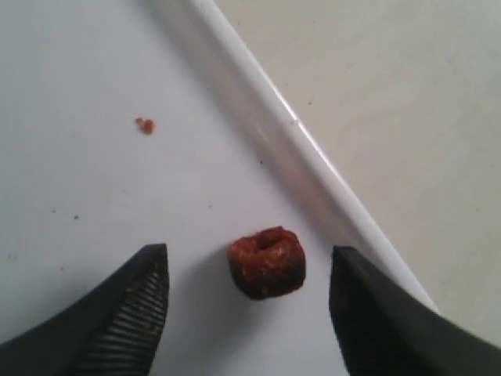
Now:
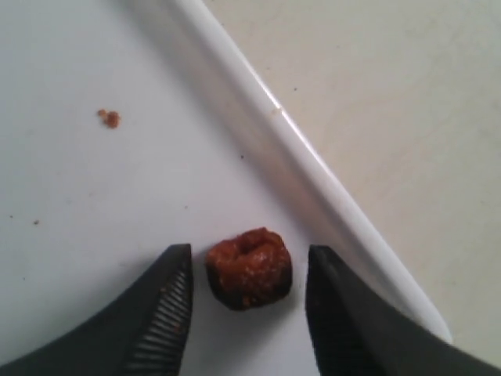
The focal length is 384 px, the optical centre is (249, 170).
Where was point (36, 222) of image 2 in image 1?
[76, 217]
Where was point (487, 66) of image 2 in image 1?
[482, 85]
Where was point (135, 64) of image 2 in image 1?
[168, 79]
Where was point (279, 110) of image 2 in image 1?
[296, 121]
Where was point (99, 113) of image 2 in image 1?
[136, 120]
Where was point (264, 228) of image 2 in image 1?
[280, 226]
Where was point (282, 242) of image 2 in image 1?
[297, 239]
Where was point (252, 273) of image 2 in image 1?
[271, 266]
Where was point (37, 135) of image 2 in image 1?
[80, 140]
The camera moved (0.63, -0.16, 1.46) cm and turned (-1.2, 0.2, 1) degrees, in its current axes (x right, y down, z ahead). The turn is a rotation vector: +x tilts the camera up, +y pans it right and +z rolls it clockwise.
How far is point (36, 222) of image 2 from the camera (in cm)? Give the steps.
In image 1: (76, 217)
Lens distortion: small
Corrected for the turn = (76, 217) rotated by (1.2, -0.2, -1) degrees = (76, 212)
Shift in x = 76 - 36 = 40 px
Pixels from centre = 76 - 249 = -173 px
Depth = (focal length * move right - pixels from centre * move ahead) / shift = (384 * 0.63 - (-173) * 1.46) / 40 = (241.92 - (-252.58)) / 40 = 494.5 / 40 = 12.4 cm
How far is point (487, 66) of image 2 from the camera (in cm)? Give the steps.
In image 1: (482, 85)
Lens distortion: small
Corrected for the turn = (482, 85) rotated by (1.2, -0.2, -1) degrees = (480, 73)
Shift in x = 480 - 487 = -7 px, too small to triangulate
Depth by eye: about 12.7 cm
